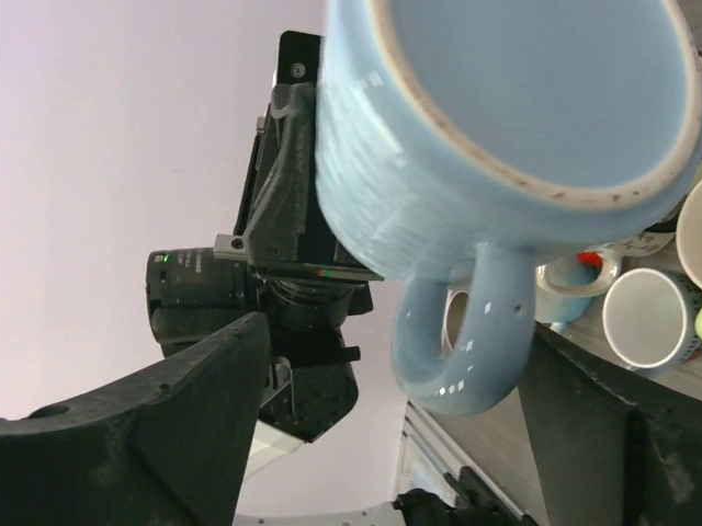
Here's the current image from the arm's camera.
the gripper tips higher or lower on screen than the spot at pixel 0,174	lower
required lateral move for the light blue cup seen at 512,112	right
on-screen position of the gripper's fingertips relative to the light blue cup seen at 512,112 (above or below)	below
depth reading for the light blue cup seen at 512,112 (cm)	10
